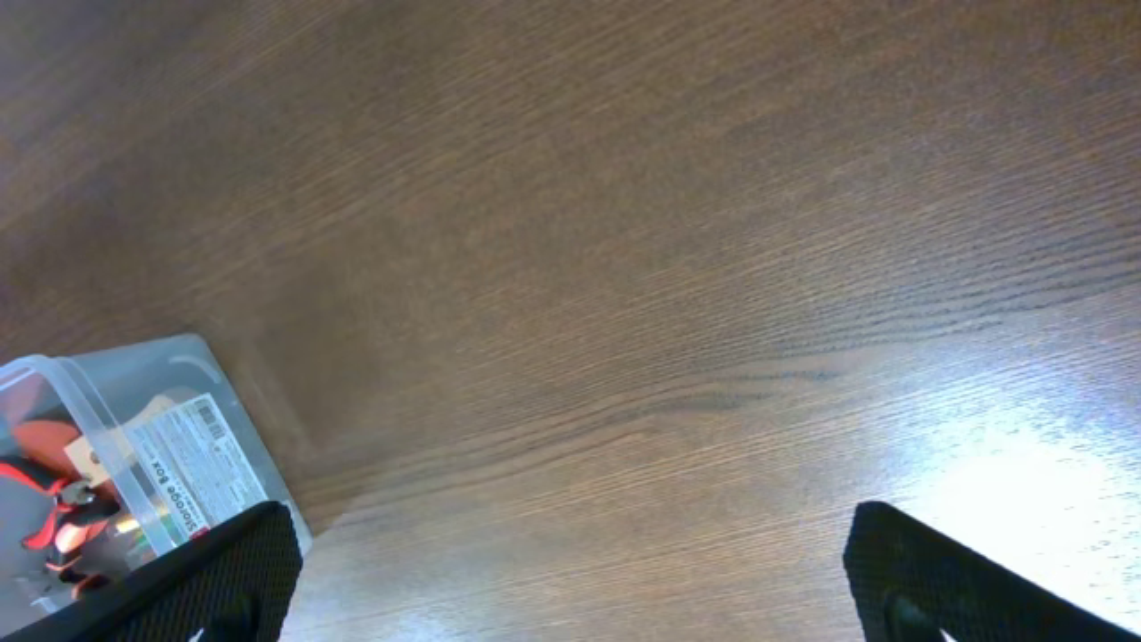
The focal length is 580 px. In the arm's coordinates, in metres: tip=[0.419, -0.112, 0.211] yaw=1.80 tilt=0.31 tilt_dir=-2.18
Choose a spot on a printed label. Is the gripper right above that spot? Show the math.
Printed label: pixel (191, 457)
Spot straight below the gripper: (654, 303)
Gap right in the image ≈ -0.249 m
Gap up in the image ≈ -0.088 m
Image right, in the arm's axes = (cos(yaw), sin(yaw)) = (cos(1.80), sin(1.80)) = (-0.227, 0.974)
Image up, in the arm's axes = (-sin(yaw), cos(yaw)) = (-0.974, -0.227)
Move = gap right × image right + gap up × image up = -0.249 × (-0.227, 0.974) + (-0.088) × (-0.974, -0.227) = (0.142, -0.223) m
Goal = tip + move = (0.419, -0.112) + (0.142, -0.223) = (0.561, -0.335) m
Distance to move = √(0.142² + (-0.223)²) = 0.264 m
Lined up (within 0.02 m)? 0.264 ≥ 0.02, so no
